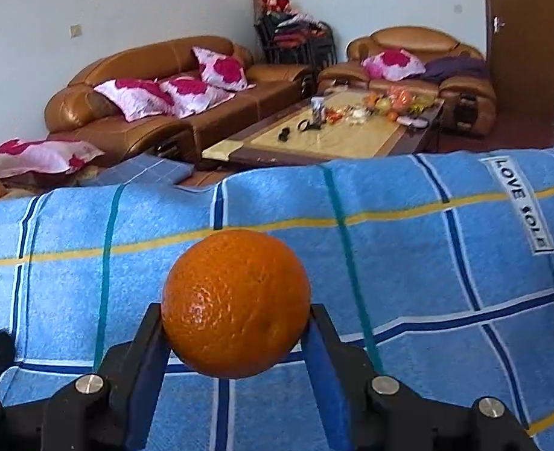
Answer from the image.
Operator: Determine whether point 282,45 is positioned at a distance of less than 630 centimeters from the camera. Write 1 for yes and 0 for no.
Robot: 1
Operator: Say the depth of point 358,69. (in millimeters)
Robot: 2988 millimeters.
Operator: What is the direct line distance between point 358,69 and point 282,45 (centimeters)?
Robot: 87.9 centimeters.
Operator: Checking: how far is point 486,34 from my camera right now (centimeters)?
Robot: 294.3 centimeters.
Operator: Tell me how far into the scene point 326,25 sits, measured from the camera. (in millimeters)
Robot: 3529 millimeters.
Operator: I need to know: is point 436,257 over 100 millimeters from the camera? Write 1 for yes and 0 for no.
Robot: 1
